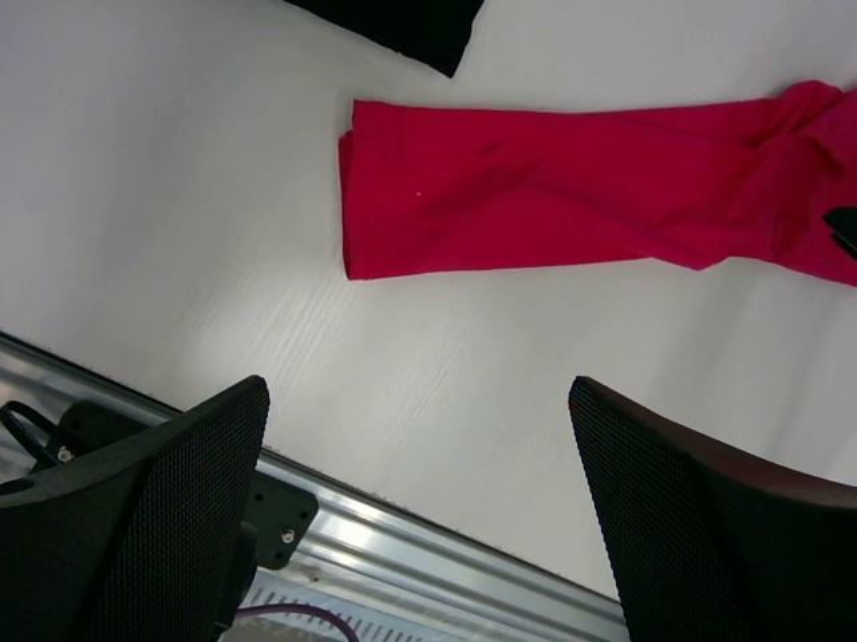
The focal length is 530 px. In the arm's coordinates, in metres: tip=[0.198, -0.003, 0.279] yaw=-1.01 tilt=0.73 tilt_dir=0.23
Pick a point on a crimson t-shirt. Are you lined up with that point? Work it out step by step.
Crimson t-shirt: pixel (576, 186)
Where the gripper would land if it went straight down: (319, 282)
Error right in the image ≈ 0.211 m
Error up in the image ≈ 0.076 m
Image right, in the arm's axes = (cos(yaw), sin(yaw)) = (cos(-1.01), sin(-1.01)) = (0.532, -0.847)
Image up, in the arm's axes = (-sin(yaw), cos(yaw)) = (0.847, 0.532)
Move = error right × image right + error up × image up = 0.211 × (0.532, -0.847) + 0.076 × (0.847, 0.532) = (0.177, -0.138) m
Target = tip + move = (0.198, -0.003) + (0.177, -0.138) = (0.375, -0.141) m
Length of the move = √(0.177² + (-0.138)²) = 0.224 m
Lined up (within 0.02 m)? 0.224 ≥ 0.02, so no
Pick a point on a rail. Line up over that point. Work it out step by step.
Rail: pixel (402, 527)
Where the gripper would land if it went straight down: (319, 282)
Error right in the image ≈ 0.066 m
Error up in the image ≈ -0.221 m
Image right, in the arm's axes = (cos(yaw), sin(yaw)) = (cos(-1.01), sin(-1.01)) = (0.532, -0.847)
Image up, in the arm's axes = (-sin(yaw), cos(yaw)) = (0.847, 0.532)
Move = error right × image right + error up × image up = 0.066 × (0.532, -0.847) + (-0.221) × (0.847, 0.532) = (-0.152, -0.173) m
Target = tip + move = (0.198, -0.003) + (-0.152, -0.173) = (0.046, -0.176) m
Length of the move = √((-0.152)² + (-0.173)²) = 0.230 m
Lined up already (within 0.02 m)? 0.230 ≥ 0.02, so no
